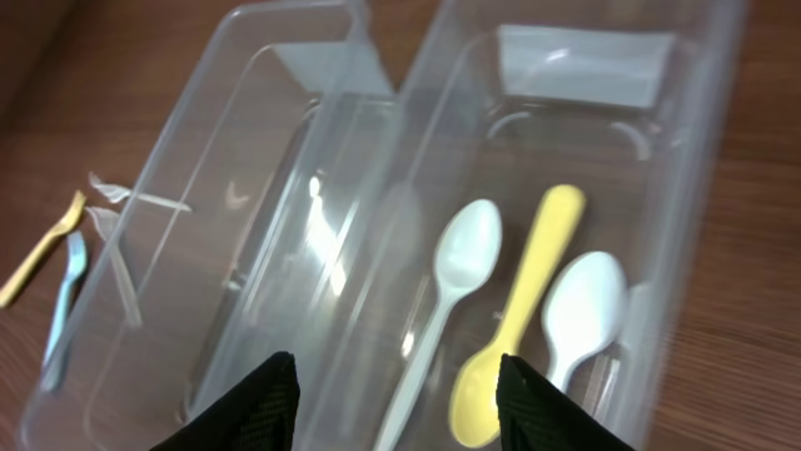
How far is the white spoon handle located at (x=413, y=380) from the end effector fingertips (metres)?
0.172
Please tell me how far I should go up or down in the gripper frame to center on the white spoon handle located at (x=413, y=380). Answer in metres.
down: 0.124
